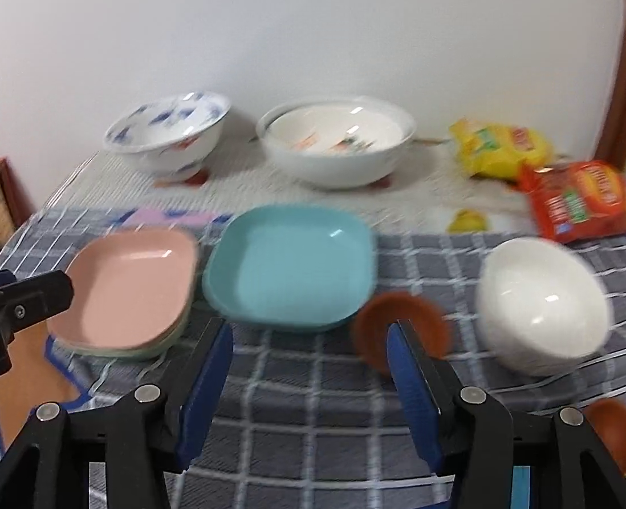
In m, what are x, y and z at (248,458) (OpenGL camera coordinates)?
(-0.043, -0.138, -0.206)

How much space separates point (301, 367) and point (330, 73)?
0.42 metres

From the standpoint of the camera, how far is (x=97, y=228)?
1.204 ft

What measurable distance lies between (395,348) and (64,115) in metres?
0.70

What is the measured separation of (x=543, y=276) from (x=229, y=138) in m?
0.49

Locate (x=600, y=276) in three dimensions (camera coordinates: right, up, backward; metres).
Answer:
(0.332, -0.030, -0.305)

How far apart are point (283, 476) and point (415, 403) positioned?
0.532ft

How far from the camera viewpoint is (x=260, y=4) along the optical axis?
406 mm

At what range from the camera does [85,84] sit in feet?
1.55

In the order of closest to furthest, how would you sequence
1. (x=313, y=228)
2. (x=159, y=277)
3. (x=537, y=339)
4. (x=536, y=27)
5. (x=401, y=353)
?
(x=401, y=353) < (x=537, y=339) < (x=159, y=277) < (x=313, y=228) < (x=536, y=27)

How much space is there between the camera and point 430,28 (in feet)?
1.37

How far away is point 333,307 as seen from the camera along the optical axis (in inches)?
11.67

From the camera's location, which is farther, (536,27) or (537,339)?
(536,27)

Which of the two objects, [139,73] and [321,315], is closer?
[321,315]

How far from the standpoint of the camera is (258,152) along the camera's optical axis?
0.51 m

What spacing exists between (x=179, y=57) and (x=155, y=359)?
1.470ft

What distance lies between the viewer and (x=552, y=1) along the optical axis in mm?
348

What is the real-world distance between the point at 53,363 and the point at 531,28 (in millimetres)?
747

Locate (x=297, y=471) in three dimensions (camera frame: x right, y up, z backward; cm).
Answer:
(-1.0, -14.3, -20.0)

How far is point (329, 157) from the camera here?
355 mm

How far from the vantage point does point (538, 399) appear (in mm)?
210

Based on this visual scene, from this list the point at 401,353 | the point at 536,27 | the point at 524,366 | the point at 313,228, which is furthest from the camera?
the point at 536,27

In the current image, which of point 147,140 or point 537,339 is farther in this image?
point 147,140
